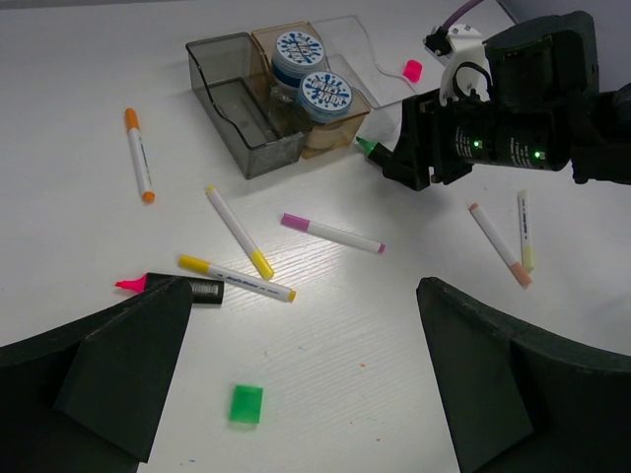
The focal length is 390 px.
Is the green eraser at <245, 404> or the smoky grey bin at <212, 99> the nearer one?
The green eraser.

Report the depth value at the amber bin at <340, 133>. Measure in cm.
Approx. 47.0 cm.

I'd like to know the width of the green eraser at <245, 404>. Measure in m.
Approx. 0.026 m.

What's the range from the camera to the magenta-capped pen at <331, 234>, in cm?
Approx. 44.2 cm.

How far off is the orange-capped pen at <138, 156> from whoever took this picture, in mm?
Approx. 421 mm.

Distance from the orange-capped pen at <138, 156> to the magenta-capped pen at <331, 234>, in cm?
Approx. 23.0 cm.

